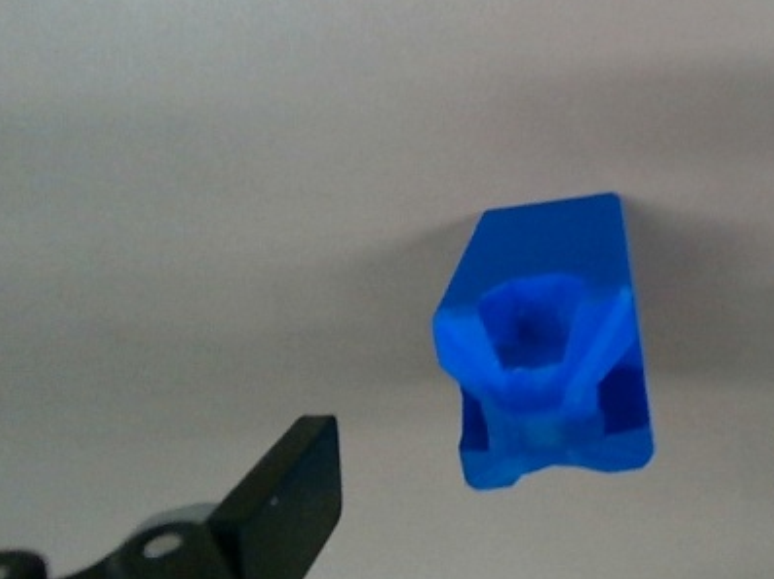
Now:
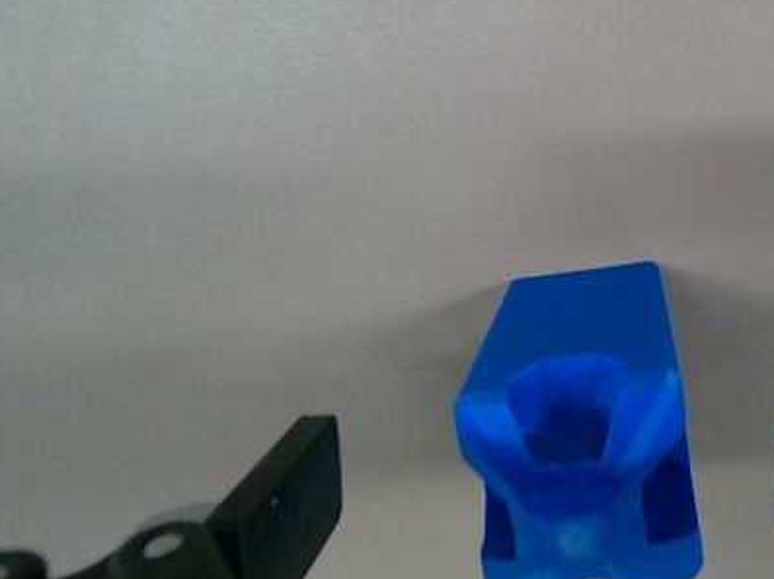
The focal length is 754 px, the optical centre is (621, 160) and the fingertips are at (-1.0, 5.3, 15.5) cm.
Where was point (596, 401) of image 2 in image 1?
[558, 314]
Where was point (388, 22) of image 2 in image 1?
out of view
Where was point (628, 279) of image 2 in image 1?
[591, 209]
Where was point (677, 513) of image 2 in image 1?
[630, 409]
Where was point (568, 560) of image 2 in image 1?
[534, 449]
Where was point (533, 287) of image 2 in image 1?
[503, 217]
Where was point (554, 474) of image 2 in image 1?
[521, 377]
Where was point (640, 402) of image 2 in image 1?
[597, 314]
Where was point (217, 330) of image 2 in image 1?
[207, 260]
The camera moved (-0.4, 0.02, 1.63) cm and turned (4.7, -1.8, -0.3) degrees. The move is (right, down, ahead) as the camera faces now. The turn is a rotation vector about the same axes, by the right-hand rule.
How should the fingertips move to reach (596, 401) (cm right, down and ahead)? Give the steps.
Match in image 1: (558, 314)
Lens distortion: small
Without the rotation = (558, 314) rotated by (-4.7, 1.8, 0.3) degrees = (580, 379)
Disparity in y = 379 - 401 = -22 px
Pixels from centre = 379 - 160 = 219 px
Depth = (focal length * move down - pixels from centre * move ahead) / disparity = (754 * 0.02 - 219 * 1.63) / (-22) = (15.08 - 356.97) / (-22) = -341.89 / (-22) = 15.5 cm
Right of the camera = (x - centre x) * depth / focal length = (596 - 621) * 15.5 / 754 = -0.5 cm
Down from the camera = (y - centre y) * depth / focal length = (401 - 160) * 15.5 / 754 = 5.0 cm
From the fingertips = (right, down, depth) - fingertips = (-0.5, 5.0, 15.5) - (-1.0, 5.3, 15.5) = (0.5, -0.3, 0.0) cm
Between the fingers? yes
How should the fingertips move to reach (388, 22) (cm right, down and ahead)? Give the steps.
Match in image 1: out of view, so can't triangulate
Estimated depth: about 21.2 cm
Right of the camera = (x - centre x) * depth / focal length = (388 - 621) * 21.2 / 754 = -6.6 cm
Down from the camera = (y - centre y) * depth / focal length = (22 - 160) * 21.2 / 754 = -3.9 cm
From the fingertips = (right, down, depth) - fingertips = (-6.6, -3.9, 21.2) - (-1.0, 5.3, 15.5) = (-5.6, -9.2, 5.7) cm
Between the fingers? no
